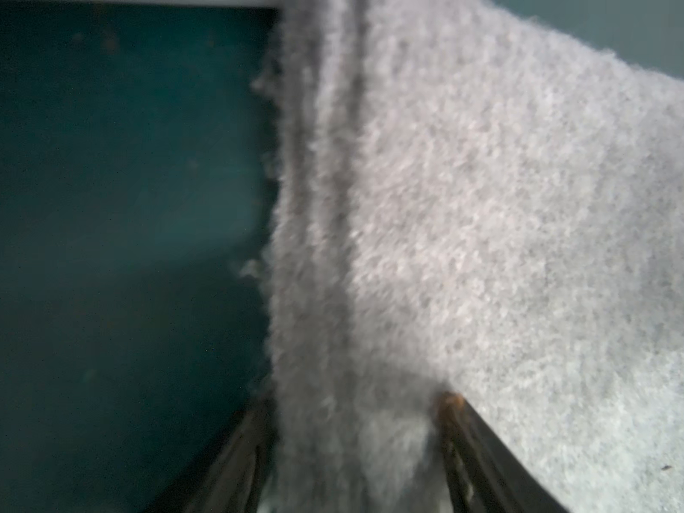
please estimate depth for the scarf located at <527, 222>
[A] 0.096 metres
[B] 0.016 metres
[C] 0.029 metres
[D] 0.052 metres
A
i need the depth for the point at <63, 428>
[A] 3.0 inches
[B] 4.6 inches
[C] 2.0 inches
A
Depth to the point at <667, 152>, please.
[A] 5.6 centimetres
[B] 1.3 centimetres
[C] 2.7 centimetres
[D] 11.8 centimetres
D
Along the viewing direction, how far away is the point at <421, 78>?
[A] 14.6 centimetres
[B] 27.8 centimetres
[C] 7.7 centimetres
C
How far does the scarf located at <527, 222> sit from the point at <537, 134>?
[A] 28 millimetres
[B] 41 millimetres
A
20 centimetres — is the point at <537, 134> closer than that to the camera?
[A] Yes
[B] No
A
